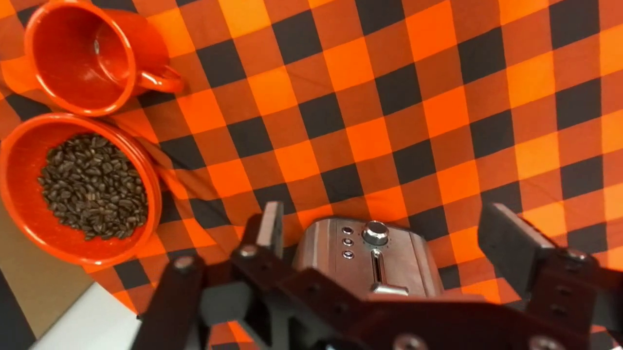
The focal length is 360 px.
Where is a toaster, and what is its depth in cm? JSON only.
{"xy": [368, 254], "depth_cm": 35.0}
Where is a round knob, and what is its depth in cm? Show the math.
Pixel: (375, 229)
Edges: (363, 229), (388, 237)
Apparent span = sqrt((388 - 363)**2 + (237 - 229)**2) = 26 px
Actual span ~ 2.5 cm
Depth = focal length * actual span / apparent span = 360 * 2.5 / 26 = 34.6 cm
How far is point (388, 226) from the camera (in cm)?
39.6
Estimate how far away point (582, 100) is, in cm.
34.5
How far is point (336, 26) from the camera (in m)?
0.337
